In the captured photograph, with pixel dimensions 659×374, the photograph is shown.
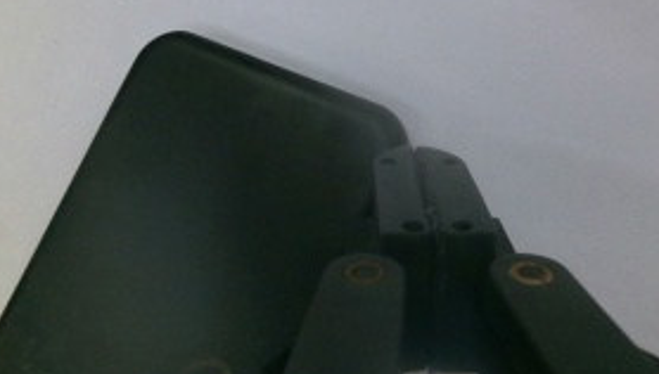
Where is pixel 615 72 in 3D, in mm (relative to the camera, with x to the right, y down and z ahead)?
(70, -28, 119)

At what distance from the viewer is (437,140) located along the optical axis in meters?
0.13

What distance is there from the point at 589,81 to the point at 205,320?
0.359 ft

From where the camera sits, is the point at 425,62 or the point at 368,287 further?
the point at 425,62

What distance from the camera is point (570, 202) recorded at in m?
0.12

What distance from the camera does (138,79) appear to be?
140 mm

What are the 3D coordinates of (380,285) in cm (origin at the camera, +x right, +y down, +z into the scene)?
(0.7, 1.3, 6.9)

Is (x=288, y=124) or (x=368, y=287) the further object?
(x=288, y=124)

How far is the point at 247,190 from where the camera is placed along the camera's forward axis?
0.13 meters

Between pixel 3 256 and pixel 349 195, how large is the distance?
0.338ft

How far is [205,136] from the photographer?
0.436 feet

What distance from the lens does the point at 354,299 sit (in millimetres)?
65

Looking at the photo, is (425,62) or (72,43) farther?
(72,43)

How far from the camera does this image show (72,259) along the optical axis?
13.7 centimetres

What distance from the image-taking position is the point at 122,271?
0.437 feet

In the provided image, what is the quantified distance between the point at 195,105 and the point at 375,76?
0.155 ft

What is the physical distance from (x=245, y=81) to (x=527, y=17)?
0.244ft

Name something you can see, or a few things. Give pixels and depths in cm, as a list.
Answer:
- phone (197, 266): 12.8 cm
